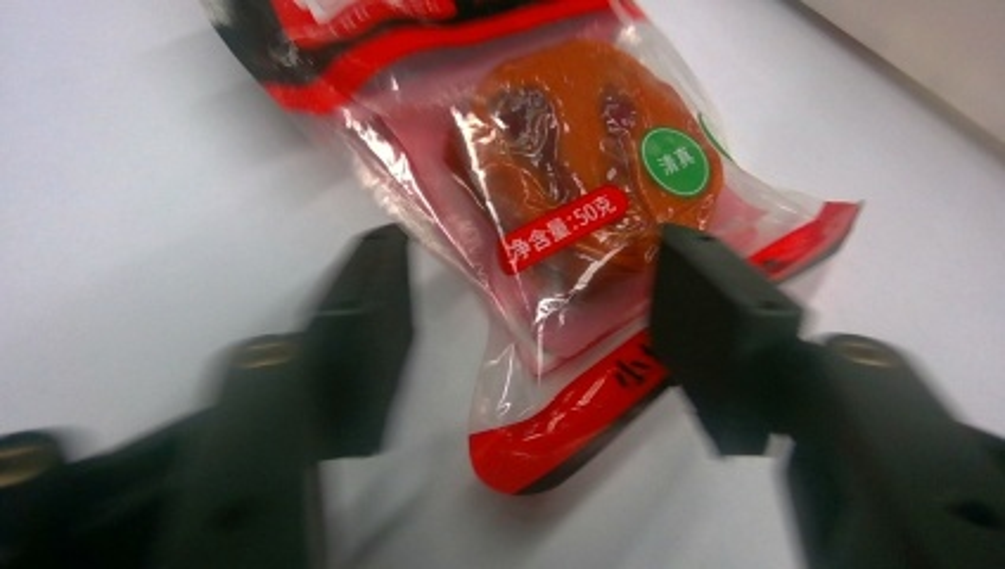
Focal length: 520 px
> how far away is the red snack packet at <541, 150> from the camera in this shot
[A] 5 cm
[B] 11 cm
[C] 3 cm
B
